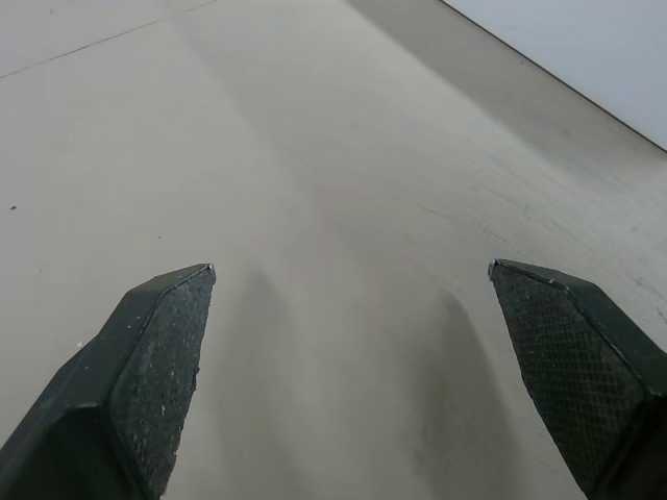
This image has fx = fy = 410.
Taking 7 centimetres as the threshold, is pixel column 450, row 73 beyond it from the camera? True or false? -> true
